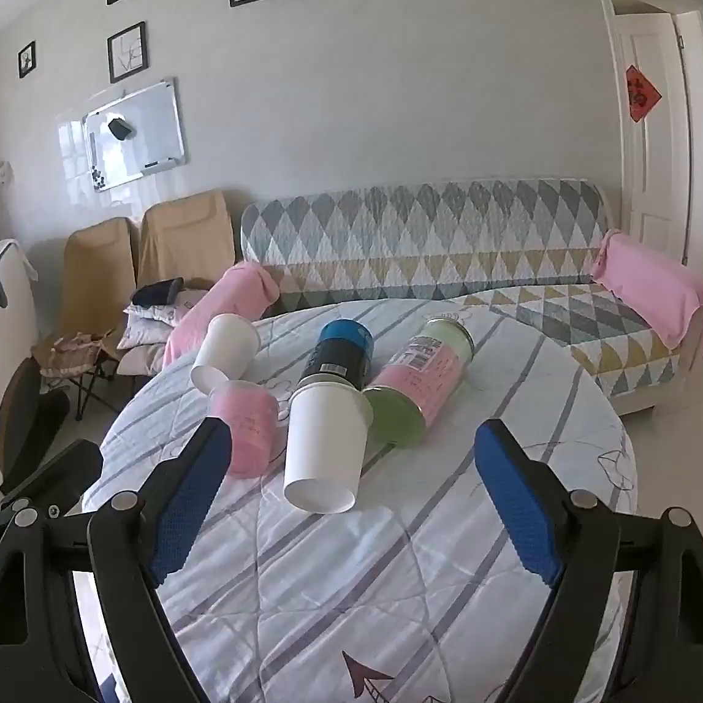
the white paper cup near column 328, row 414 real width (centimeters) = 5.7
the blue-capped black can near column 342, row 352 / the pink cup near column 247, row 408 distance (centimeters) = 10.8
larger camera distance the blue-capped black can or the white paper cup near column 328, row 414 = blue-capped black can
